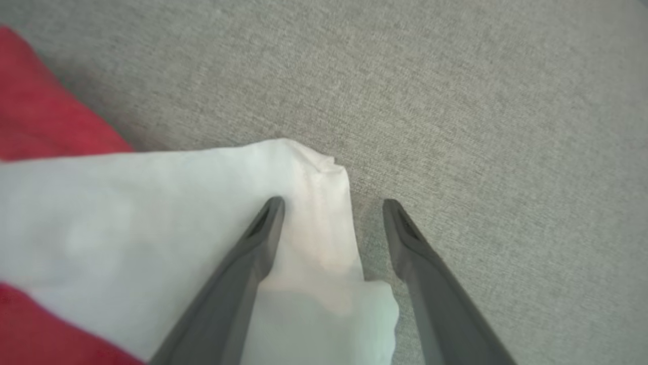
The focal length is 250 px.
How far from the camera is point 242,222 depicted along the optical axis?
3.77 inches

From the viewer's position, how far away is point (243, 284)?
0.069 m

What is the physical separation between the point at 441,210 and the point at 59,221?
14.6 centimetres

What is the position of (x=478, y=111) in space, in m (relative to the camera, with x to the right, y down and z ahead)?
(0.071, -0.032, 0.113)

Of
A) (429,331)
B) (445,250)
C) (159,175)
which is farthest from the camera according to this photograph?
(445,250)

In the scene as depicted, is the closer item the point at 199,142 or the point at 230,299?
the point at 230,299

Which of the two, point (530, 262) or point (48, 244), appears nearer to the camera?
point (48, 244)

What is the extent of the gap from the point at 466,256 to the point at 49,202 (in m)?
0.165

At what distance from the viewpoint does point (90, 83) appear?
83 mm

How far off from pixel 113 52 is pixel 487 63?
15.3 cm

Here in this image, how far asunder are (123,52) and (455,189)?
141mm

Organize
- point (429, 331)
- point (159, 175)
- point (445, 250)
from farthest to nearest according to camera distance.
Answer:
point (445, 250) → point (159, 175) → point (429, 331)

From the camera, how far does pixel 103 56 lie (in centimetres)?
8.4

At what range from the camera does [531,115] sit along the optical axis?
0.387ft

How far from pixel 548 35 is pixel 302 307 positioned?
0.572 ft

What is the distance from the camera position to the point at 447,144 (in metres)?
0.110

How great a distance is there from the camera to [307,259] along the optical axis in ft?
0.325

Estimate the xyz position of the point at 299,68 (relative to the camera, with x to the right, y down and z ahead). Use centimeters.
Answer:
(-0.9, -4.4, 9.8)

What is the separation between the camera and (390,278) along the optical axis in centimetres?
10.8

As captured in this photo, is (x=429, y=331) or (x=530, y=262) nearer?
(x=429, y=331)

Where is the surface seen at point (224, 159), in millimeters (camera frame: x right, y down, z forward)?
(-37, -8, 94)

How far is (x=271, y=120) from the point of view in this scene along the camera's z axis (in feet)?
0.318

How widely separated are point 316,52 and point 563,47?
130mm
